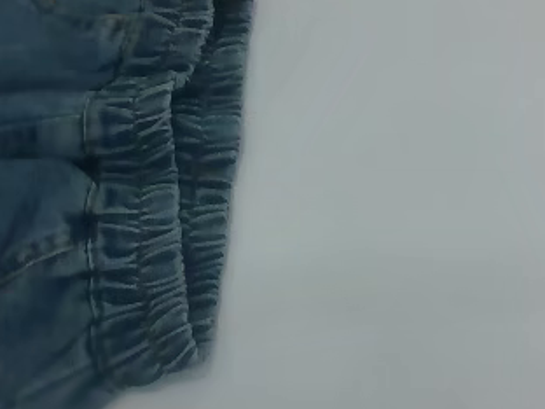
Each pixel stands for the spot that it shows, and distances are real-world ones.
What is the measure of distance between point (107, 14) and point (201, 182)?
12.4 centimetres

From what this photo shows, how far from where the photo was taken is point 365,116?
530mm

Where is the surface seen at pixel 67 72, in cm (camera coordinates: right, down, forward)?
(-10.8, -6.9, 56.0)

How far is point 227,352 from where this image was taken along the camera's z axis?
46.8 cm

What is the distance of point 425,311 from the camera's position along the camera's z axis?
0.47 m

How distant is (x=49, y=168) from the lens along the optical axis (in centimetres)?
52.6

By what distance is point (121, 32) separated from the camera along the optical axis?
0.57m

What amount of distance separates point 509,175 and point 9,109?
0.25 meters

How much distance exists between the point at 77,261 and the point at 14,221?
0.131ft

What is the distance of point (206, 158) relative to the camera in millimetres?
525

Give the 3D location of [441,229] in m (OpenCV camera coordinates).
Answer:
(0.077, 0.012, 0.489)

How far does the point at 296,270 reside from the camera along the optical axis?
48.7 centimetres

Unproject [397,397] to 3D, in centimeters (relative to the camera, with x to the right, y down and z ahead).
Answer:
(5.3, 8.2, 44.7)

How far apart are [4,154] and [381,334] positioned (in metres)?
0.21

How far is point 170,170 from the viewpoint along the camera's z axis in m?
0.52

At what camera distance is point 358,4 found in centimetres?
57.2

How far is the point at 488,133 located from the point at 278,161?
10.2cm

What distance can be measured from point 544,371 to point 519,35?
0.18 m
